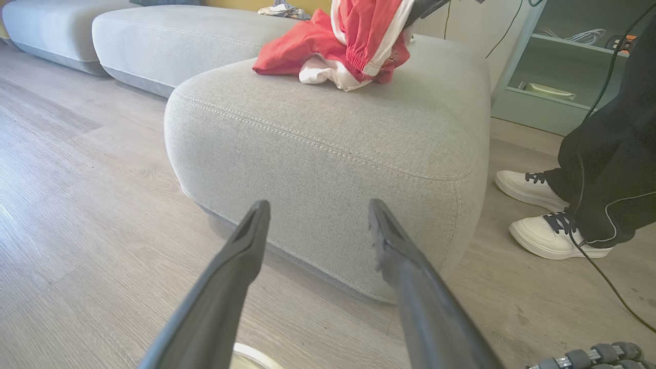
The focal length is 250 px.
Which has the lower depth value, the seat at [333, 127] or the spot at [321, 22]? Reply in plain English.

The seat at [333, 127], I think.

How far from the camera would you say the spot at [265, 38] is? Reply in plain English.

814 millimeters from the camera.

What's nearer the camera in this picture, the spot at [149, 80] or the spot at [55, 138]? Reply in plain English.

The spot at [55, 138] is closest.

